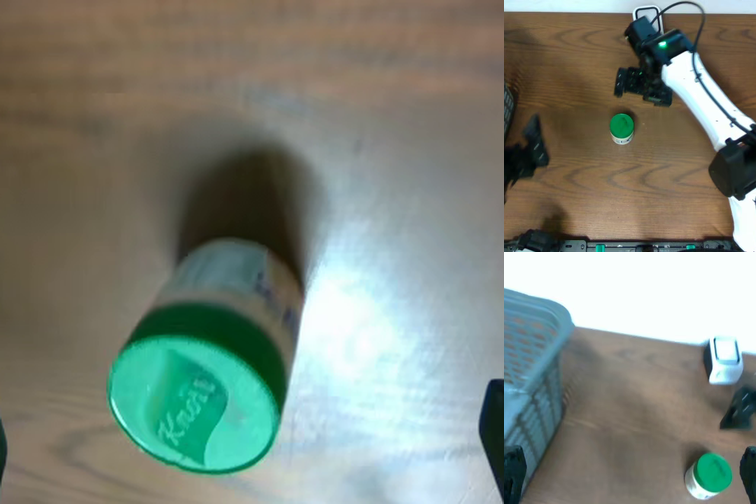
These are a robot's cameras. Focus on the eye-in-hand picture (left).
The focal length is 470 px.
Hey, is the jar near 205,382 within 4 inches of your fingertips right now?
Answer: yes
